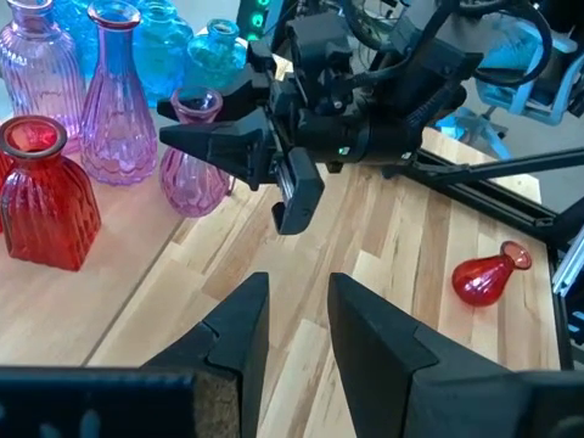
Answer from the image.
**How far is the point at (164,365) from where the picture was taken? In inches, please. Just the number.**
2.2

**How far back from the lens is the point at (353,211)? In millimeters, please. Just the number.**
631

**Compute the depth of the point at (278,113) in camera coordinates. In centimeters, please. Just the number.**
29.4

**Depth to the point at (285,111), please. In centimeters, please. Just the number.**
29.4

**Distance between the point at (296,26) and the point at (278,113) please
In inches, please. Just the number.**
2.4

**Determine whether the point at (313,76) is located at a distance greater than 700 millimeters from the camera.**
no

